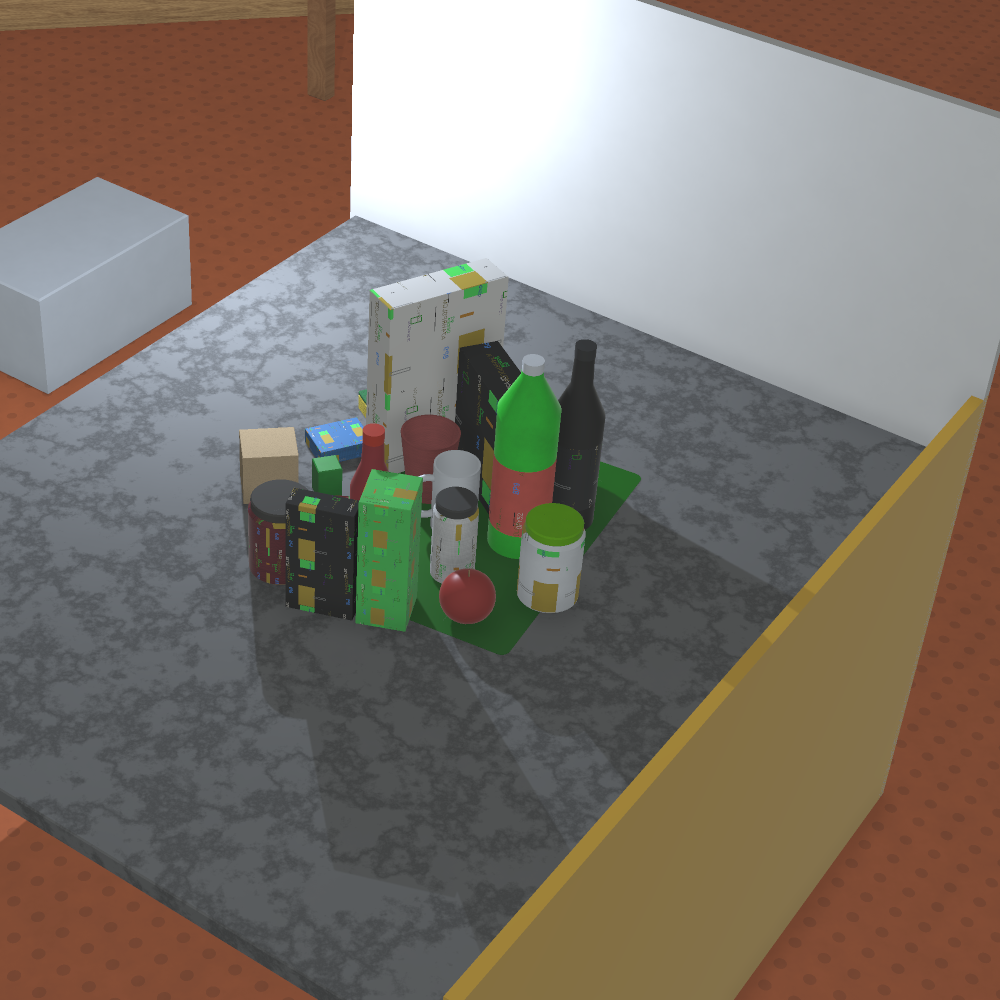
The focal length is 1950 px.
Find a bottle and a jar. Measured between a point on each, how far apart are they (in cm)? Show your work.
Bottle: pixel (522, 455), depth: about 266.8 cm
Jar: pixel (551, 558), depth: about 262.4 cm
Offset in the image plane: about 14.5 cm
Depth offset = 266.8 - 262.4 = 4.4 cm
Total distance = sqrt(offset in the image plane^2 + depth offset^2) = sqrt(14.5^2 + 4.4^2) = 15.2 cm
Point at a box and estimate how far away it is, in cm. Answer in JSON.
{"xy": [336, 439], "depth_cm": 293.7}
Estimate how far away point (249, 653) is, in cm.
259.0
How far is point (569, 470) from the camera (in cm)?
276.6
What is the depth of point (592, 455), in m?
2.76
